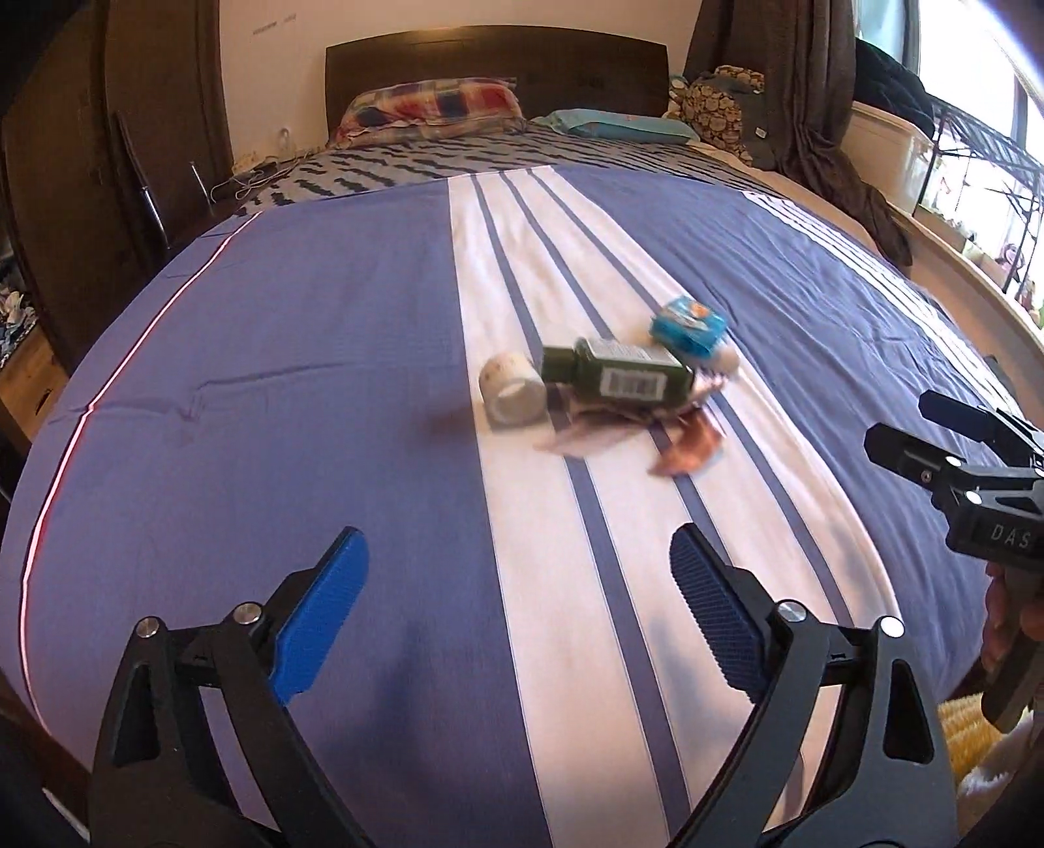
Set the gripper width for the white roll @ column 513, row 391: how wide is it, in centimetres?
Roughly 3.3 centimetres.
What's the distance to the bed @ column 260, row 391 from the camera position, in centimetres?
Somewhere near 24.1 centimetres.
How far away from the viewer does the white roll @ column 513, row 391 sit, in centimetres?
Its depth is about 20.8 centimetres.
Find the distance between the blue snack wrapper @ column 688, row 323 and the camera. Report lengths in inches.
About 9.2 inches from the camera.
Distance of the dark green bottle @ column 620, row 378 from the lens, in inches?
The depth is 8.1 inches.
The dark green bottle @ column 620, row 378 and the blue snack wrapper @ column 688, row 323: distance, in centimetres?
I get 7.0 centimetres.
